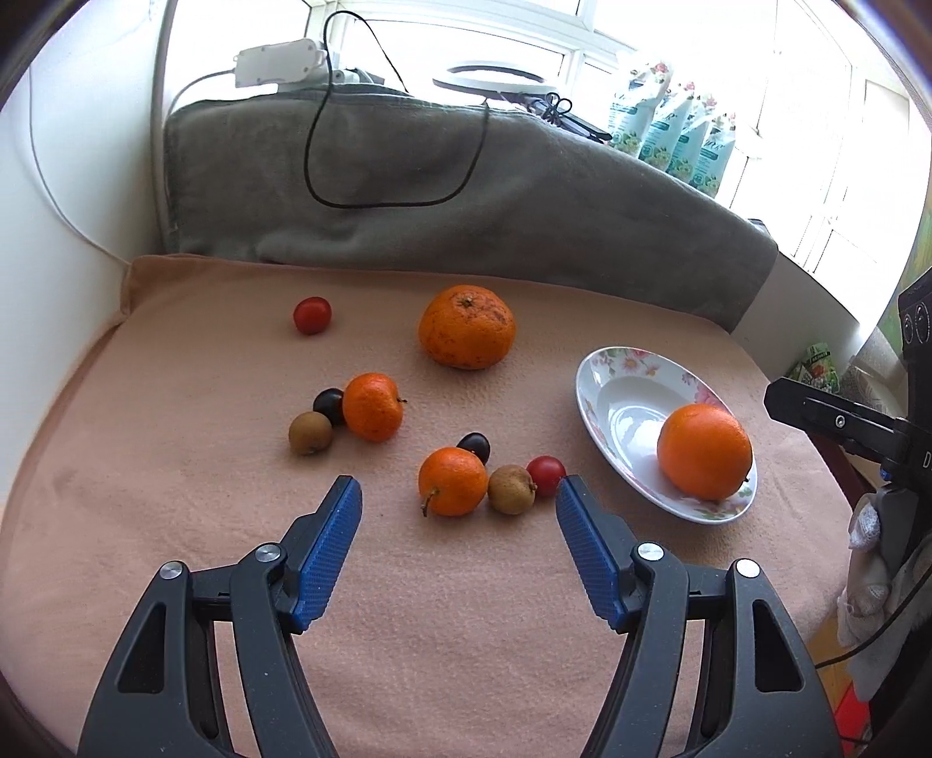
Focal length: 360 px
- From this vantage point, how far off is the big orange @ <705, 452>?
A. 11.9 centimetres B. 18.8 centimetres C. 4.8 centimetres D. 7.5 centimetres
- B
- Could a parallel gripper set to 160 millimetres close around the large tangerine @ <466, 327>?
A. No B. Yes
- B
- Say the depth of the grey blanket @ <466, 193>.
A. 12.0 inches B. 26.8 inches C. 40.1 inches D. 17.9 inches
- A
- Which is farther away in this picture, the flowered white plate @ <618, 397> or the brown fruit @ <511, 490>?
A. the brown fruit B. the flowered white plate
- B
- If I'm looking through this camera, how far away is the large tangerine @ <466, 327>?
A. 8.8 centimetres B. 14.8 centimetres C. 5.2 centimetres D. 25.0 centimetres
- D
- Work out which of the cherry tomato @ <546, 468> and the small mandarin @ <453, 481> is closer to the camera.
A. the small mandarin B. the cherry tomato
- A
